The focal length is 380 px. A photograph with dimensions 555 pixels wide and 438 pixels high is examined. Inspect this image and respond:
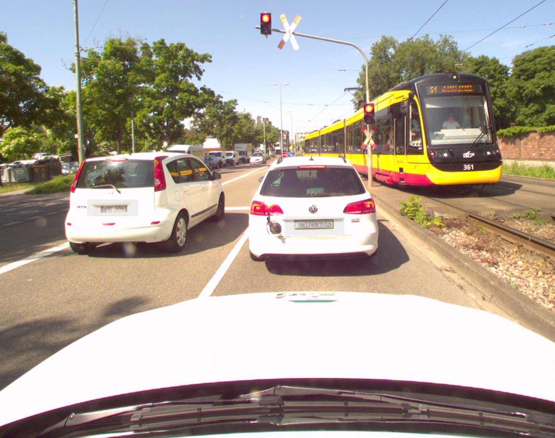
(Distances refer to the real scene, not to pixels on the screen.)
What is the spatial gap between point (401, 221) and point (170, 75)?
32.5 m

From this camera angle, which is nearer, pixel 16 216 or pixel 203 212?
pixel 203 212

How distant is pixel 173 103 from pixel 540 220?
28660mm

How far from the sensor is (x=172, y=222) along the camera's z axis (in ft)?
19.0

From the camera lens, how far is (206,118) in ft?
151

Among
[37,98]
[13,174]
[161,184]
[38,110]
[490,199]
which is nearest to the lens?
[161,184]

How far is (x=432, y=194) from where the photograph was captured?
10568mm

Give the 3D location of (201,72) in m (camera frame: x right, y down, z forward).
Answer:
(-7.04, -13.44, 33.90)

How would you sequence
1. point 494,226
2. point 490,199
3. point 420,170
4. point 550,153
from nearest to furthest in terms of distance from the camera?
point 494,226 < point 490,199 < point 420,170 < point 550,153

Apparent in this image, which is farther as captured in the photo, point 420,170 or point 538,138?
point 538,138

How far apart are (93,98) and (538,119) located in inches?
3194

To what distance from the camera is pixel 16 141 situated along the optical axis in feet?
162

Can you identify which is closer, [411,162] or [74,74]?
[411,162]

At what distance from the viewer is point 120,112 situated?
2347 centimetres

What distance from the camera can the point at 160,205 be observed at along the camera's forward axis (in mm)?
5687

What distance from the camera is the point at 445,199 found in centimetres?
936

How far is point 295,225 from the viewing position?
4794 millimetres

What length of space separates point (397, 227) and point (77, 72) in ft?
71.0

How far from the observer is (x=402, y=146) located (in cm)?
1107

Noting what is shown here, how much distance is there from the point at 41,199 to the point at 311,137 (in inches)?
1044

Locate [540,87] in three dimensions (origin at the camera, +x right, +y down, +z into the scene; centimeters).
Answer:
(5207, -2524, 6797)

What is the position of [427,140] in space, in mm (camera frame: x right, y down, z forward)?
(4229, -2151, 10099)

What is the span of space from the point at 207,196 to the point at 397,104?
248 inches
